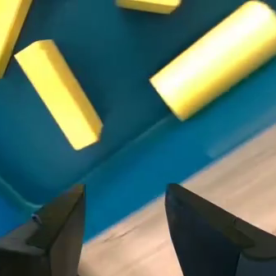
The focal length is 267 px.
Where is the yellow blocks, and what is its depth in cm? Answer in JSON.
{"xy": [60, 93], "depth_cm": 13.9}
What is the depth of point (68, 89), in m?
0.14
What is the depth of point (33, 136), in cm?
18.5
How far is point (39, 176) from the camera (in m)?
0.20
